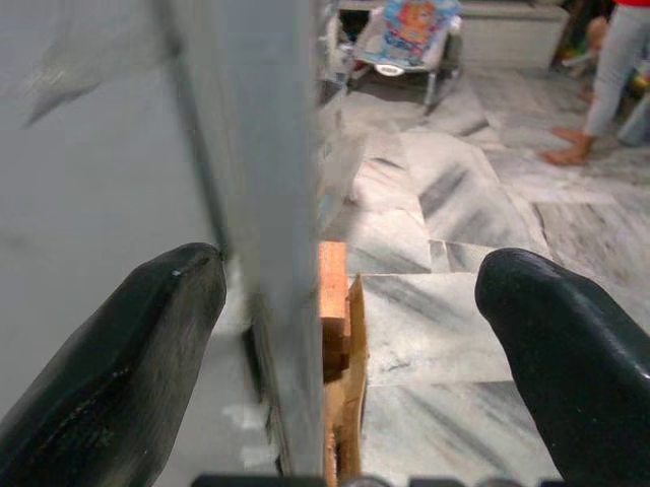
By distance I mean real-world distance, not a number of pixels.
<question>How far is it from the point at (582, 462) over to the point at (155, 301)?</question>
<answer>74 mm</answer>
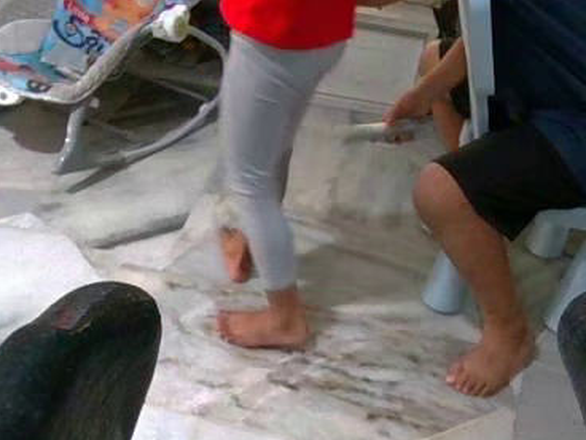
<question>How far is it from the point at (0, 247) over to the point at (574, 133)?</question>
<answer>1032 mm</answer>
